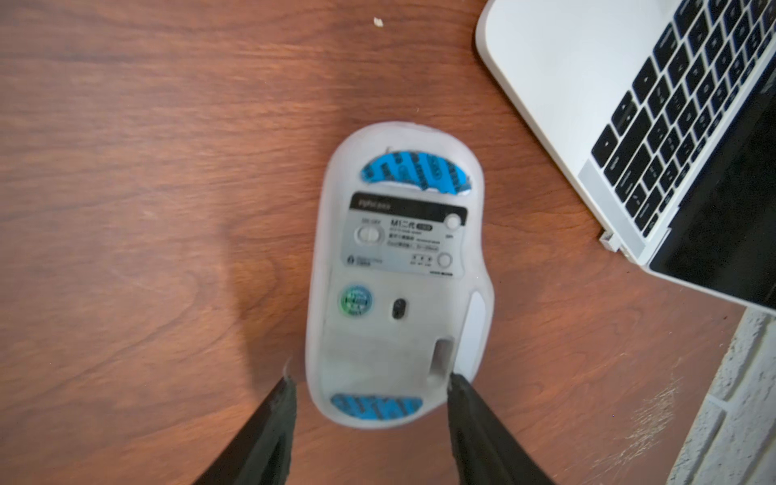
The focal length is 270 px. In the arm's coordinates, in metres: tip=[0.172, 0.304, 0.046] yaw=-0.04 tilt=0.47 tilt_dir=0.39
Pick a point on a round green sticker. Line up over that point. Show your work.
Round green sticker: pixel (356, 301)
Spot straight below the gripper: (369, 378)
Error right in the picture ~ -0.004 m
Error up in the picture ~ 0.029 m
Picture right, in the arm's axes = (cos(yaw), sin(yaw)) = (cos(-0.04), sin(-0.04)) = (0.999, -0.040)
Picture up, in the arm's axes = (-sin(yaw), cos(yaw)) = (0.040, 0.999)
Move = error right * picture right + error up * picture up = -0.004 * (0.999, -0.040) + 0.029 * (0.040, 0.999) = (-0.003, 0.029) m
New position = tip + move = (0.172, 0.304) + (-0.003, 0.029) = (0.169, 0.333) m
Distance to move = sqrt((-0.003)**2 + 0.029**2) = 0.029 m
Already lined up (within 0.02 m)? 0.029 >= 0.02, so no
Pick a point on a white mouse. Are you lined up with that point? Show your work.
White mouse: pixel (398, 285)
Spot straight below the gripper: (369, 378)
Error right in the picture ~ 0.010 m
Error up in the picture ~ 0.033 m
Picture right, in the arm's axes = (cos(yaw), sin(yaw)) = (cos(-0.04), sin(-0.04)) = (0.999, -0.040)
Picture up, in the arm's axes = (-sin(yaw), cos(yaw)) = (0.040, 0.999)
Move = error right * picture right + error up * picture up = 0.010 * (0.999, -0.040) + 0.033 * (0.040, 0.999) = (0.011, 0.033) m
New position = tip + move = (0.172, 0.304) + (0.011, 0.033) = (0.183, 0.337) m
Distance to move = sqrt(0.011**2 + 0.033**2) = 0.035 m
Lined up (within 0.02 m)? 0.035 >= 0.02, so no
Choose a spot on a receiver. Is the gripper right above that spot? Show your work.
Receiver: pixel (608, 241)
Spot straight below the gripper: (369, 378)
Error right in the picture ~ 0.185 m
Error up in the picture ~ 0.023 m
Picture right, in the arm's axes = (cos(yaw), sin(yaw)) = (cos(-0.04), sin(-0.04)) = (0.999, -0.040)
Picture up, in the arm's axes = (-sin(yaw), cos(yaw)) = (0.040, 0.999)
Move = error right * picture right + error up * picture up = 0.185 * (0.999, -0.040) + 0.023 * (0.040, 0.999) = (0.186, 0.016) m
New position = tip + move = (0.172, 0.304) + (0.186, 0.016) = (0.358, 0.320) m
Distance to move = sqrt(0.186**2 + 0.016**2) = 0.187 m
Lined up (within 0.02 m)? 0.187 >= 0.02, so no
